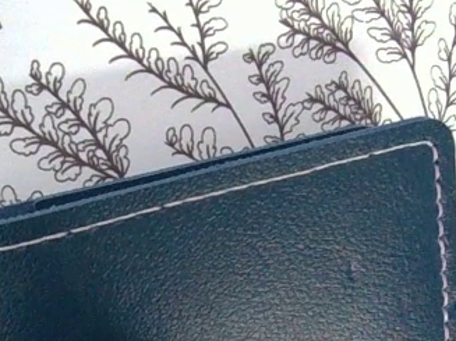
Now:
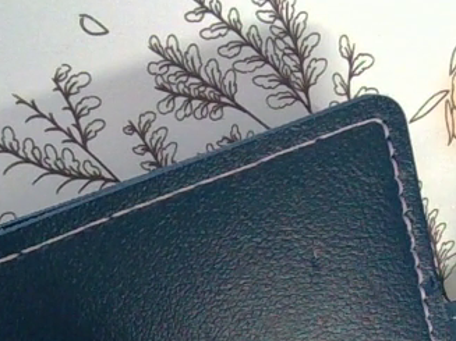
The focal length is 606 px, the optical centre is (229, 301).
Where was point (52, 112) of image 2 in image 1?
[180, 26]
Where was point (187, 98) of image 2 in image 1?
[306, 36]
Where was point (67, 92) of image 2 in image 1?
[198, 9]
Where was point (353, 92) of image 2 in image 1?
[454, 59]
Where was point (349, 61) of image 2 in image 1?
[455, 29]
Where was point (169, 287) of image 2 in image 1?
moved
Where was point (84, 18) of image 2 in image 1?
out of view
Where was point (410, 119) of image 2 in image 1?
out of view
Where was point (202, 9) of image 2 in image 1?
out of view
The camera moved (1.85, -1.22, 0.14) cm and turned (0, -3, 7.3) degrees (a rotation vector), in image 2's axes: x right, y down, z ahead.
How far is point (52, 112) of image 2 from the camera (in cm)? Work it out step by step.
Same point in image 1: (180, 26)
Lens distortion: small
Without the rotation = (180, 26) rotated by (0, 3, -7.3) degrees = (177, 34)
Parallax in x = 177 - 52 = 125 px
Pixels from centre = 177 - 229 = -52 px
Depth = (focal length · move right - pixels from centre · move ahead) / parallax = (606 · 1.85 - (-52) · 0.14) / 125 = (1121.1 - (-7.28)) / 125 = 1128.38 / 125 = 9.0 cm
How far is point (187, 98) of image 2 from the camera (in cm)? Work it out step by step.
Same point in image 1: (306, 36)
Lens distortion: small
Without the rotation = (306, 36) rotated by (0, 3, -7.3) degrees = (304, 25)
Parallax in x = 304 - 187 = 117 px
Pixels from centre = 304 - 229 = 75 px
Depth = (focal length · move right - pixels from centre · move ahead) / parallax = (606 · 1.85 - 75 · 0.14) / 117 = (1121.1 - 10.5) / 117 = 1110.6 / 117 = 9.5 cm
